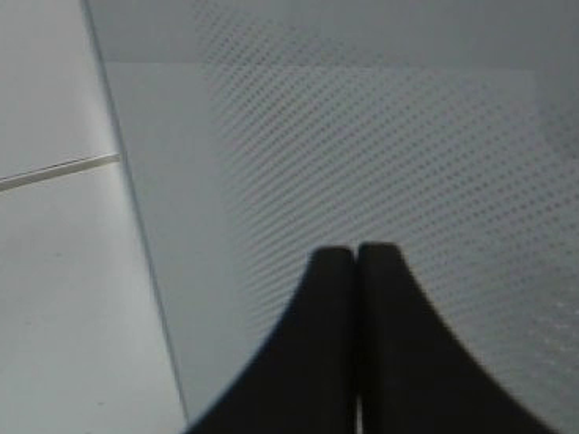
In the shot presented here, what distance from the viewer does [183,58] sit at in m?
0.200

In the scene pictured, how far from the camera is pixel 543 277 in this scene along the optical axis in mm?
158

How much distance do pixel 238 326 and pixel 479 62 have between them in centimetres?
14.2

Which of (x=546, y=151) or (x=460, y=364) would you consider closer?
(x=460, y=364)

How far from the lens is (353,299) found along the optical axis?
102 mm

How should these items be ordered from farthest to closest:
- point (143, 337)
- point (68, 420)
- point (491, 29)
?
point (143, 337), point (68, 420), point (491, 29)

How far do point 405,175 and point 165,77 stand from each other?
77mm

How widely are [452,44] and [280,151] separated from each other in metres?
0.064

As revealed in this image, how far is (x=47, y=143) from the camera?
55.5 centimetres

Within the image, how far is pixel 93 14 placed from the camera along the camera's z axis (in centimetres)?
21.6

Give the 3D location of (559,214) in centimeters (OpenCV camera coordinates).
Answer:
(5.2, 0.0, 14.7)

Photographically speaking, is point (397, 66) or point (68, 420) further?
point (68, 420)

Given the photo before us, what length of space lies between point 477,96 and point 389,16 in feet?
0.077

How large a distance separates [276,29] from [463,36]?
0.048 meters

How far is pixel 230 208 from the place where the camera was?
0.739ft

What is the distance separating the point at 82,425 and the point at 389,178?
239mm

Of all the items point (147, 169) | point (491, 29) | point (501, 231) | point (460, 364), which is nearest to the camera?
point (460, 364)

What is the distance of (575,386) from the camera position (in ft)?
0.555

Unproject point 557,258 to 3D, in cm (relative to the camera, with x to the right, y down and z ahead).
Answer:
(5.4, 0.8, 15.3)

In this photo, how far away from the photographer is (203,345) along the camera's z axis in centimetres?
28.1

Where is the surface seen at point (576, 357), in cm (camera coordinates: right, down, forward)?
(6.1, 3.0, 16.5)

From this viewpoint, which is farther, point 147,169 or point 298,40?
point 147,169

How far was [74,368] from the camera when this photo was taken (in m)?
0.387
